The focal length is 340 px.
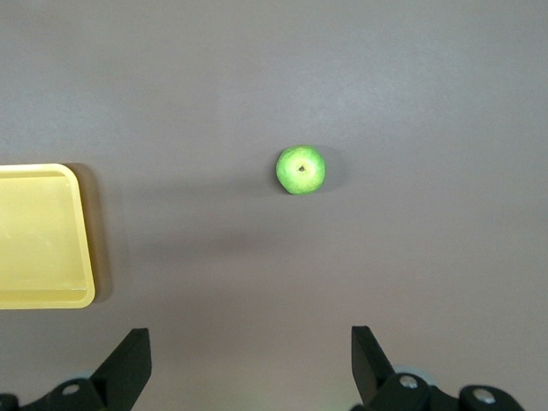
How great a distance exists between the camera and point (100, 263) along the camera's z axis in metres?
0.625

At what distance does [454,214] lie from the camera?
0.567 metres

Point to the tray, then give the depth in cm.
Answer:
(41, 300), 62.2 cm

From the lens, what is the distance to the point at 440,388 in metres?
0.635

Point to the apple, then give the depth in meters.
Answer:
(300, 169), 0.510 meters

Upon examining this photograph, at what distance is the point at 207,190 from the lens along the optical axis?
0.584 m

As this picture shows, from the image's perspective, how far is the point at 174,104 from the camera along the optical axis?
0.558 meters

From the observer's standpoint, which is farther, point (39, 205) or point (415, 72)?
point (39, 205)

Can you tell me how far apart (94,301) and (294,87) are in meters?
0.537

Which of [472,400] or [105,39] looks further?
[105,39]

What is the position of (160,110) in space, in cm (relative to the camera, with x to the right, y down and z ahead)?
(-18.7, -15.5, 56.1)

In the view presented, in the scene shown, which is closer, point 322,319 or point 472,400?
point 472,400

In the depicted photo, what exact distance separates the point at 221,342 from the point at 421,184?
45.8 centimetres

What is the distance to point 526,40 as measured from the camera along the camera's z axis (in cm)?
50.8

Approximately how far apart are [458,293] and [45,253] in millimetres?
752

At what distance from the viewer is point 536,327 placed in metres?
0.599

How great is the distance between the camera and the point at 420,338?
2.023ft

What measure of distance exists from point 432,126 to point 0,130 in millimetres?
725

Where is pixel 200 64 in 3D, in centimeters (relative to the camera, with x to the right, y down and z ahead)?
(-11.7, -22.4, 54.3)
